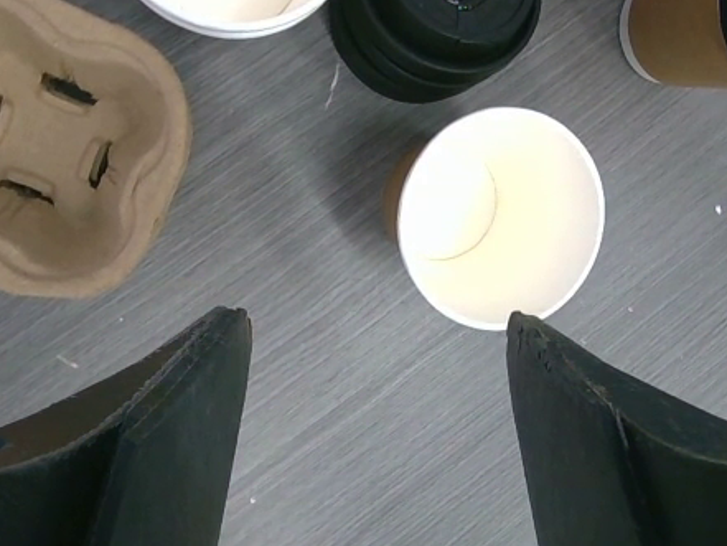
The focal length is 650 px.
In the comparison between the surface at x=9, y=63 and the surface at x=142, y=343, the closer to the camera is the surface at x=9, y=63.
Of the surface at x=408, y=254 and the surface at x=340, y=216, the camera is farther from the surface at x=340, y=216.
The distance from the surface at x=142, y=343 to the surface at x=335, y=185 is 12 cm.
